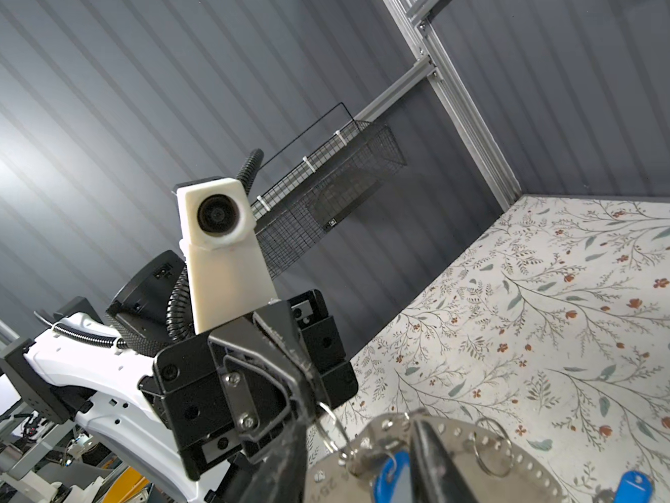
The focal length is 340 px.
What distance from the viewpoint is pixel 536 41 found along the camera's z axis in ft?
1.79

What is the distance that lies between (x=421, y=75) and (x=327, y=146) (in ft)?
0.89

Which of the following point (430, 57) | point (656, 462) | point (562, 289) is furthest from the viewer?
point (430, 57)

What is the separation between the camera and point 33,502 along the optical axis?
1256mm

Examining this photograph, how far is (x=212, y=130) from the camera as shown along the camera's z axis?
2.344ft

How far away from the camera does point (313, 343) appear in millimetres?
222

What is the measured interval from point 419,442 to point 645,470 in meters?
0.37

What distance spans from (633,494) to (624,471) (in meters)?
0.02

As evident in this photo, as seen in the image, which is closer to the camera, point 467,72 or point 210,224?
point 210,224

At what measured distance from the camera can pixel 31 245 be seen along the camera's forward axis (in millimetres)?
686

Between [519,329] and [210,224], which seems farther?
[519,329]

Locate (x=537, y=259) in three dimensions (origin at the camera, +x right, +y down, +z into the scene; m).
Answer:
(0.370, 0.013, 0.598)

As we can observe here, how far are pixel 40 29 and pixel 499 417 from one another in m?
0.96

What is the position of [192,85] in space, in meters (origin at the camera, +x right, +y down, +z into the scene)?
(-0.283, -0.311, 0.696)

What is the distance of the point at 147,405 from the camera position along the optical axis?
33.9 centimetres

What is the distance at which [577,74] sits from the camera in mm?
521

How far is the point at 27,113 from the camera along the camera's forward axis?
0.65 meters

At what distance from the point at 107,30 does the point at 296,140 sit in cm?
38.5

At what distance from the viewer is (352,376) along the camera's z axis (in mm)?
209

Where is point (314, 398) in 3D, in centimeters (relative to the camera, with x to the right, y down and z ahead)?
(-0.7, 5.1, 12.8)

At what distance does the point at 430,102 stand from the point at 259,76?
395mm

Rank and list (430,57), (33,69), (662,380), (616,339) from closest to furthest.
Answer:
(662,380)
(616,339)
(33,69)
(430,57)
